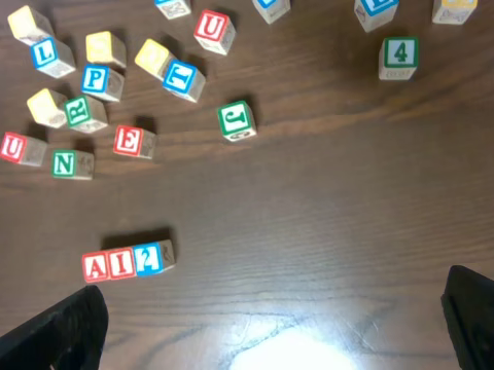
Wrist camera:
From the camera's perspective, is 'to the left of the blue-lettered block at column 183, row 82' a wrong description of where the cube at column 31, row 26 is? Answer in JSON. Answer: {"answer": "no"}
If the cube at column 31, row 26 is struck on the side facing away from the blue-lettered block at column 183, row 82, which way does it get knocked from the camera's view, right or left? Answer in JSON. Answer: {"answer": "right"}
